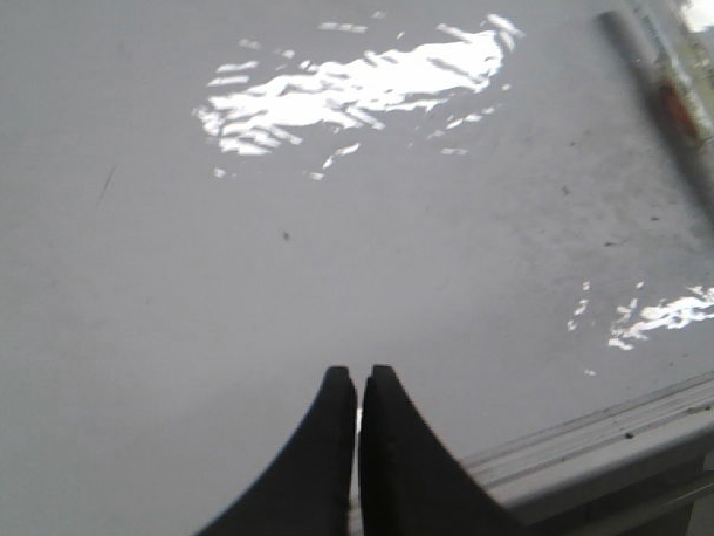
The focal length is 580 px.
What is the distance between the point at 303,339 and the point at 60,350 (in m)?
0.077

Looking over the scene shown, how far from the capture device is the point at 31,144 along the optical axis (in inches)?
7.78

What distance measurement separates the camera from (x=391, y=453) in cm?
8.2

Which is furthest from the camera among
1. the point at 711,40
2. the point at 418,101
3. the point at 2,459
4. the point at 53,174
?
the point at 711,40

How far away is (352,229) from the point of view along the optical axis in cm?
21.4

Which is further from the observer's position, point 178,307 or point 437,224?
point 437,224

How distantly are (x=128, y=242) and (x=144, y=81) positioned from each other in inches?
2.41

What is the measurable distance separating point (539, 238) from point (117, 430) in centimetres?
16.5

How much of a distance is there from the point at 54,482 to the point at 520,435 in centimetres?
15.1

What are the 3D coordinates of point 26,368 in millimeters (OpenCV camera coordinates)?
(-103, 31, 183)

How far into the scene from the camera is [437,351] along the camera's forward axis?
0.210 meters

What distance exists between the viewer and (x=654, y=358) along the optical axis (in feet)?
0.740

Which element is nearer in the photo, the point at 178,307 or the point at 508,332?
the point at 178,307

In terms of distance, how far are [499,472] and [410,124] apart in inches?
5.22

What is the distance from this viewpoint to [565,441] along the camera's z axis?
0.683 ft

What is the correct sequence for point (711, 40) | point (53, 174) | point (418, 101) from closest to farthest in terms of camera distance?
point (53, 174) → point (418, 101) → point (711, 40)

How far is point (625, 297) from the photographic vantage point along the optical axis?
0.230 m

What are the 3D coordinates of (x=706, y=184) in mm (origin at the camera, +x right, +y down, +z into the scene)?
(152, -36, 251)

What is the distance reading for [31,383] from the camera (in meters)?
0.183

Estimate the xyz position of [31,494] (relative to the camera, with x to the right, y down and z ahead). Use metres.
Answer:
(-0.097, 0.067, 0.176)

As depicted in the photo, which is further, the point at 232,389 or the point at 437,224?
the point at 437,224

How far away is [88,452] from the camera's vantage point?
0.181 metres
